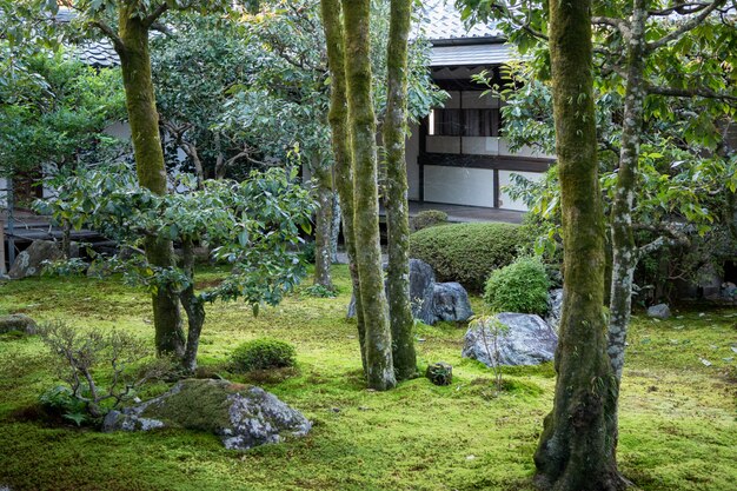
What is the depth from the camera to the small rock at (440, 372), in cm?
843.0
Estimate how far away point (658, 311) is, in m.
13.555
